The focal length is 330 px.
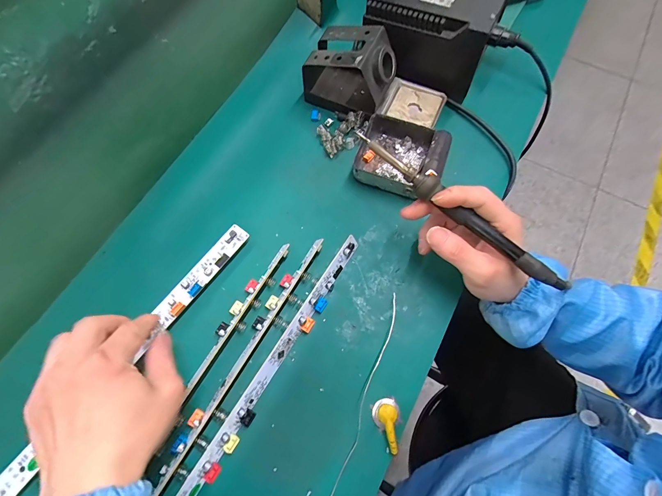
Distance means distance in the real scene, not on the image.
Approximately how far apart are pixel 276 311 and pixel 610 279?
1.250 meters

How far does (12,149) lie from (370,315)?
0.455m

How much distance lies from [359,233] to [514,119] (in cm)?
28.9

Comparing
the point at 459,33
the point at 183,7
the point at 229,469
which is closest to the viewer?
the point at 229,469

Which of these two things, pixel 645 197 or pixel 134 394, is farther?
pixel 645 197

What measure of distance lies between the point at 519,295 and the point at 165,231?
0.352 metres

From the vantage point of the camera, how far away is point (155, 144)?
38.8 centimetres

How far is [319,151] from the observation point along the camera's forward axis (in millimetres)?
388

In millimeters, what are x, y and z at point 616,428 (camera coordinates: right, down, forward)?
(351, 223, 403)

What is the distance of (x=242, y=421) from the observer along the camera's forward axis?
284 millimetres

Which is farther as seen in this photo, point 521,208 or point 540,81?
point 521,208

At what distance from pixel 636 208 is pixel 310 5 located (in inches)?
50.49

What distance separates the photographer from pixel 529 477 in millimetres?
373

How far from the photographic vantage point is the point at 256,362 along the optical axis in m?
0.309

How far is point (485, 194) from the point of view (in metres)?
0.263

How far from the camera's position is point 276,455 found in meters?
0.282

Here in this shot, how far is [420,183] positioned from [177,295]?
247 mm

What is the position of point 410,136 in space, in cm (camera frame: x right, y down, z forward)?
(9.1, -12.9, 37.7)

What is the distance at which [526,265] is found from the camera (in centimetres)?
26.2

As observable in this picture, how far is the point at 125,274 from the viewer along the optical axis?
0.329 m

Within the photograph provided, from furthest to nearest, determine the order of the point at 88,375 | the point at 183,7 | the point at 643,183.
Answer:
the point at 643,183
the point at 183,7
the point at 88,375

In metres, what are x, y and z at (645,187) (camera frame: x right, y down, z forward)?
(1.064, -0.203, 1.108)
